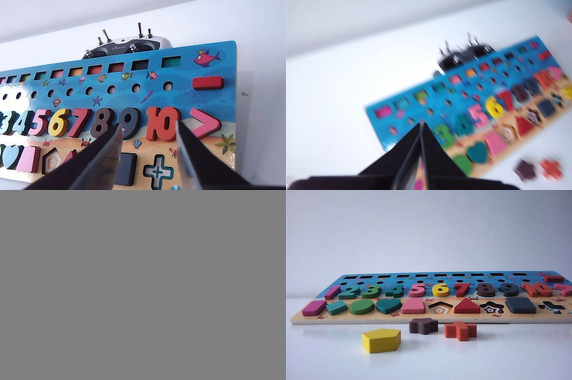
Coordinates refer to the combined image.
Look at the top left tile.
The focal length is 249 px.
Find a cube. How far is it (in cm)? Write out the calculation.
Location: (125, 168)
Edges: (124, 184), (128, 153)
Size in the image = √((128 - 124)² + (184 - 153)²) = 31 px
True size ≈ 3.4 cm
Distance from the camera = focal length × true size / size in the image = 249 × 3.4 / 31 = 27.3 cm
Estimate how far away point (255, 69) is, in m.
0.35
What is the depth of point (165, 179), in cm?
26.4
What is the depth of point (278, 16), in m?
0.42
